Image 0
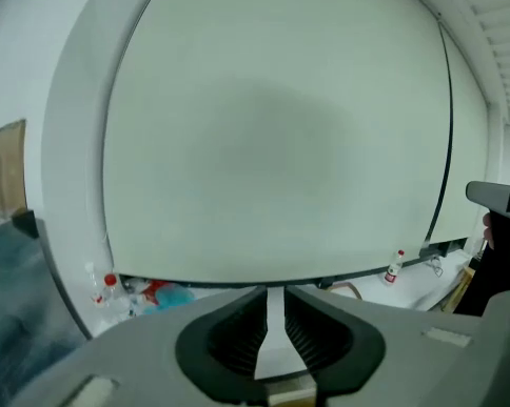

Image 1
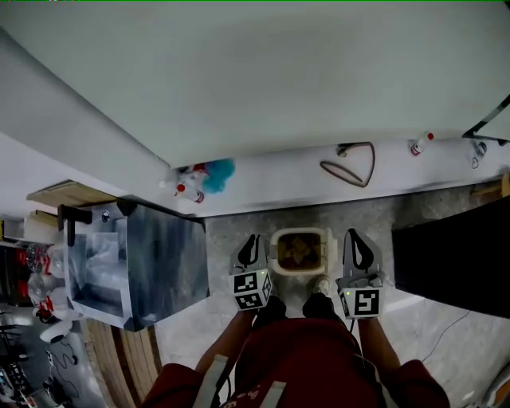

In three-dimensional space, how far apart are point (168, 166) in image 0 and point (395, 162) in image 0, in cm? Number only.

85.4

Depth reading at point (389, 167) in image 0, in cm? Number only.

52.9

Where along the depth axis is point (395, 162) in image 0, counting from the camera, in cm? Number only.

52.7

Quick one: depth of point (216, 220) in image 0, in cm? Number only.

48.2

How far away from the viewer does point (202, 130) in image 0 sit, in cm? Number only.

42.1

